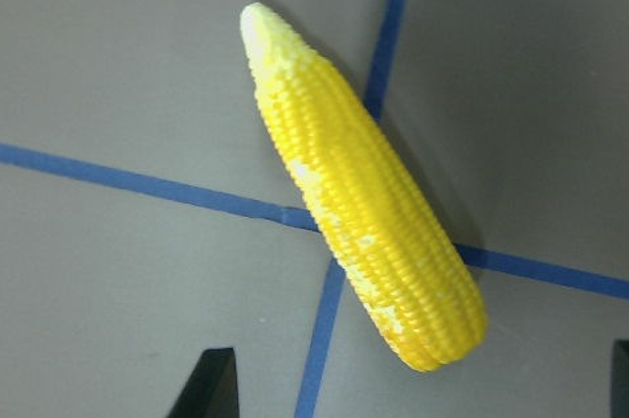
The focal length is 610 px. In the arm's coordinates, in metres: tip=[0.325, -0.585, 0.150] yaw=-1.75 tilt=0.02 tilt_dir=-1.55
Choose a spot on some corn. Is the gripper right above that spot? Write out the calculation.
Corn: at (411, 281)
Going straight down, the gripper lands at: (397, 243)
Gap right in the picture ≈ 0.006 m
Gap up in the picture ≈ -0.017 m
Picture right, in the arm's axes = (cos(yaw), sin(yaw)) = (cos(-1.75), sin(-1.75)) = (-0.178, -0.984)
Picture up, in the arm's axes = (-sin(yaw), cos(yaw)) = (0.984, -0.178)
Move = gap right * picture right + gap up * picture up = 0.006 * (-0.178, -0.984) + (-0.017) * (0.984, -0.178) = (-0.018, -0.003) m
Target = tip + move = (0.325, -0.585) + (-0.018, -0.003) = (0.307, -0.588) m
Length of the move = sqrt((-0.018)^2 + (-0.003)^2) = 0.018 m
Lined up (within 0.02 m)? 0.018 < 0.02, so yes
